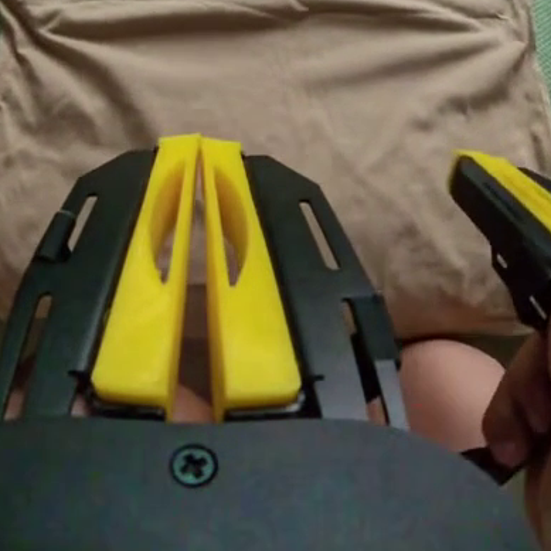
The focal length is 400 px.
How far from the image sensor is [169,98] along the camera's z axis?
369mm

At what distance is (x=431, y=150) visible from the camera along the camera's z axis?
430 mm

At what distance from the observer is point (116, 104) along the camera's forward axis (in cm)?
35.9

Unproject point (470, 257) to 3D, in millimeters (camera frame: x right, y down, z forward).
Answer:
(229, -11, 448)

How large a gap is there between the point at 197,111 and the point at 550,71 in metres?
0.517

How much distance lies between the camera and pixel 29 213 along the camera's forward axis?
0.360 metres

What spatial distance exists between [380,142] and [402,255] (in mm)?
126

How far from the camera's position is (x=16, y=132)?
34.3cm

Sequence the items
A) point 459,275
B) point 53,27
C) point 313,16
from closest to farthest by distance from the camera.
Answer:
point 53,27
point 313,16
point 459,275

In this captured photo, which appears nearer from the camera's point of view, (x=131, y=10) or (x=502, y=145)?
(x=131, y=10)

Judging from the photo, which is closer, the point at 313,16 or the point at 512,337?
the point at 313,16

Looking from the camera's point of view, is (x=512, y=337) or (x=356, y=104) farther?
(x=512, y=337)

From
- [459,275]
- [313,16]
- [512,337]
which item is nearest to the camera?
[313,16]

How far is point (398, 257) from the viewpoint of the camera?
0.433 meters

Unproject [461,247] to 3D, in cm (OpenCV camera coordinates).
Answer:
(21.5, -2.3, 44.4)

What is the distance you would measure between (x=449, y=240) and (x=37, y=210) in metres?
0.454

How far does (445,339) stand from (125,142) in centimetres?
45.8

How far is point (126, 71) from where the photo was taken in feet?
1.166

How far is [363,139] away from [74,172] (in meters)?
0.314

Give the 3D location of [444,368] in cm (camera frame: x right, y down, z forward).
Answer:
(19.6, 11.5, 45.4)

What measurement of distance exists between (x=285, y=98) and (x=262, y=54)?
5.7 cm

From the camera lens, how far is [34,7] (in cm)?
31.4

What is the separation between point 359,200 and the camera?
16.34 inches
